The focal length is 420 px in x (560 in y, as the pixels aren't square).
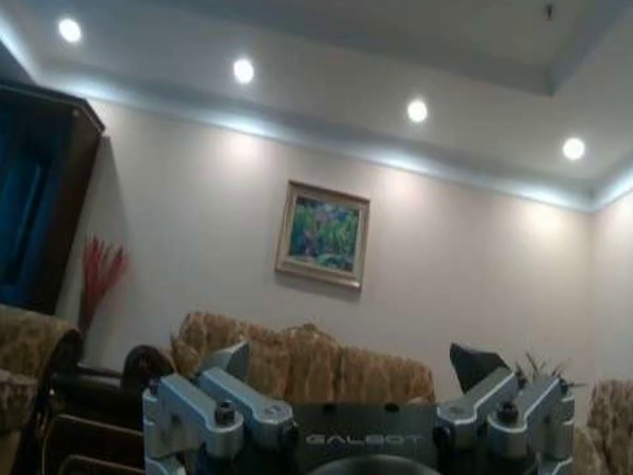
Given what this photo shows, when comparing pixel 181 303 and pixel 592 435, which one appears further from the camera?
pixel 181 303

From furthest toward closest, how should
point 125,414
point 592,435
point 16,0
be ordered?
1. point 16,0
2. point 592,435
3. point 125,414

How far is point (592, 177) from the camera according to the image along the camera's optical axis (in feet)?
13.234

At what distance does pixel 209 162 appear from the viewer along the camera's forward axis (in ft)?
13.307

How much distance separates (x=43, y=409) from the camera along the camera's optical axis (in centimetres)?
212.5

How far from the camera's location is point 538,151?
3859 millimetres

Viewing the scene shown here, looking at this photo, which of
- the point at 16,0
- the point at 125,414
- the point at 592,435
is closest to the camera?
the point at 125,414

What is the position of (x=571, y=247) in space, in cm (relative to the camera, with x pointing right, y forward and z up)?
(248.5, 402.3, -7.5)

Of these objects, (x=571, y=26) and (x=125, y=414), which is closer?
(x=125, y=414)

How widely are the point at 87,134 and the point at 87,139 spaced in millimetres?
36

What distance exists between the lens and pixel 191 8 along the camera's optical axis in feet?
10.539

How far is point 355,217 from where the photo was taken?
3.965 m

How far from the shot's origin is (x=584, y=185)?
4113 millimetres

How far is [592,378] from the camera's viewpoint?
145.95 inches

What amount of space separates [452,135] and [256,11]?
1.982 meters

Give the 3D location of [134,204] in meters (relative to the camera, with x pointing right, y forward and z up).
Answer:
(-1.679, 3.932, 0.230)

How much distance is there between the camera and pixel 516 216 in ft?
13.356

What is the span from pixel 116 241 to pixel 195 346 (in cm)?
116.9

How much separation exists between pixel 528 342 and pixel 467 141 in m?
1.499

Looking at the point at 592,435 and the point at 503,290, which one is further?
the point at 503,290

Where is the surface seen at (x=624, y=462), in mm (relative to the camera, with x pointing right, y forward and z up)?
(1642, 2214, -899)

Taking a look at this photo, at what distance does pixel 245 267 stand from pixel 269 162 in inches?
31.81

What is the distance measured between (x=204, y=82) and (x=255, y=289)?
1.554 meters
